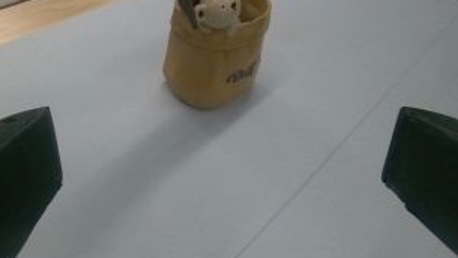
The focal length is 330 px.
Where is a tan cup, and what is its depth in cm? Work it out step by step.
Location: (213, 59)
Endpoints: (171, 34), (260, 54)
Size in the image = √((260 − 171)² + (54 − 34)²) = 91 px
Physical size ≈ 7.3 cm
Depth = focal length × physical size / size in the image = 330 × 7.3 / 91 = 26.5 cm
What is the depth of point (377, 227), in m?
0.225
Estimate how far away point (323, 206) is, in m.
0.233
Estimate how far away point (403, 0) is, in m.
0.449
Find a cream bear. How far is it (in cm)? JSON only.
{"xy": [218, 9], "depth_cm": 20.6}
